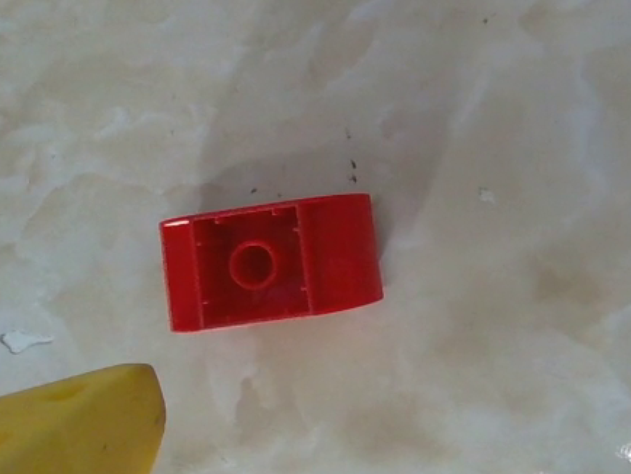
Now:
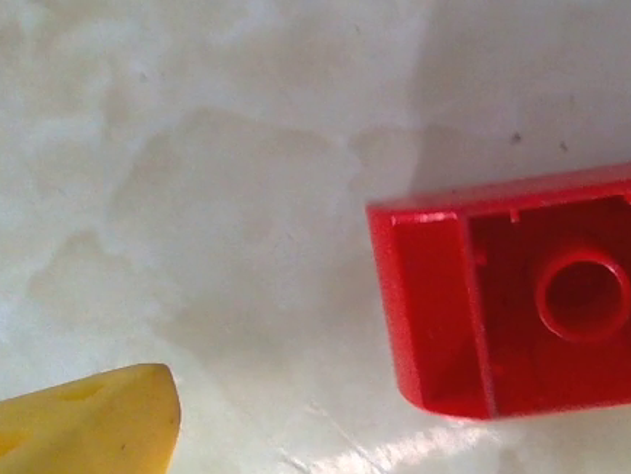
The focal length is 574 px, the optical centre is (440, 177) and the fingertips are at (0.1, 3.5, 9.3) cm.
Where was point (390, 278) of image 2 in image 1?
[163, 259]
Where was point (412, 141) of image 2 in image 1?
[197, 192]
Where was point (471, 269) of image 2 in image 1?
[194, 249]
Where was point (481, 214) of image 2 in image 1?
[199, 219]
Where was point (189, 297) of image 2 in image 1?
[65, 284]
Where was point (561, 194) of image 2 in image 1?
[240, 209]
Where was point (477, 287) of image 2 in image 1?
[196, 258]
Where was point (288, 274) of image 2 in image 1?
[124, 269]
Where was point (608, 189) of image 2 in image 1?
[262, 207]
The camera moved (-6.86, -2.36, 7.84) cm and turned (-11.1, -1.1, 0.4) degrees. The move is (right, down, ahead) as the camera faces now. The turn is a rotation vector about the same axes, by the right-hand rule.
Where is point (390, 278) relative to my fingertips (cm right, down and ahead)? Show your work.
Same point in image 1: (163, 259)
Lens distortion: small
With the camera's turn undone = (163, 259) rotated by (11.1, 1.1, -0.4) degrees = (179, 149)
Shift in x = 179 - 390 = -211 px
Pixels from centre = 179 - 440 = -261 px
Depth = (focal length × move right - pixels from centre × move ahead) / shift = (574 × (-6.86) - (-261) × 7.84) / (-211) = (-3937.64 - (-2046.24)) / (-211) = -1891.4 / (-211) = 9.0 cm
Right of the camera = (x - centre x) × depth / focal length = (390 - 440) × 9.0 / 574 = -0.8 cm
Down from the camera = (y - centre y) × depth / focal length = (278 - 177) × 9.0 / 574 = 1.6 cm
From the fingertips = (right, down, depth) - fingertips = (-0.8, 1.6, 9.0) - (0.1, 3.5, 9.3) = (-0.9, -1.9, -0.3) cm
If I closed now, would that point be between the fingertips? no
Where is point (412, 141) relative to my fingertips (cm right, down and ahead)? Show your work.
Same point in image 1: (197, 192)
Lens distortion: small
With the camera's turn undone = (197, 192) rotated by (11.1, 1.1, -0.4) degrees = (206, 82)
Shift in x = 206 - 412 = -206 px
Pixels from centre = 206 - 440 = -234 px
Depth = (focal length × move right - pixels from centre × move ahead) / shift = (574 × (-6.86) - (-234) × 7.84) / (-206) = (-3937.64 - (-1834.56)) / (-206) = -2103.08 / (-206) = 10.2 cm
Right of the camera = (x - centre x) × depth / focal length = (412 - 440) × 10.2 / 574 = -0.5 cm
Down from the camera = (y - centre y) × depth / focal length = (141 - 177) × 10.2 / 574 = -0.6 cm
From the fingertips = (right, down, depth) - fingertips = (-0.5, -0.6, 10.2) - (0.1, 3.5, 9.3) = (-0.6, -4.1, 0.9) cm
If I closed now, would that point be between the fingertips? no
